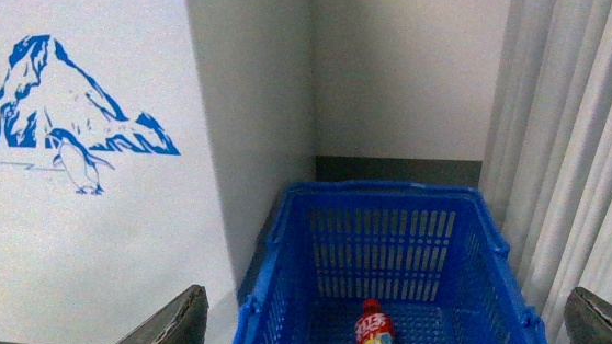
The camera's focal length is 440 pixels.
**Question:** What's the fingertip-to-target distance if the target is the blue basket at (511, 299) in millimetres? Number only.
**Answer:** 429

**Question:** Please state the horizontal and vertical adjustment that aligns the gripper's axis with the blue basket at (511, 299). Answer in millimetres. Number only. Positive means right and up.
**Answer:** [174, -264]

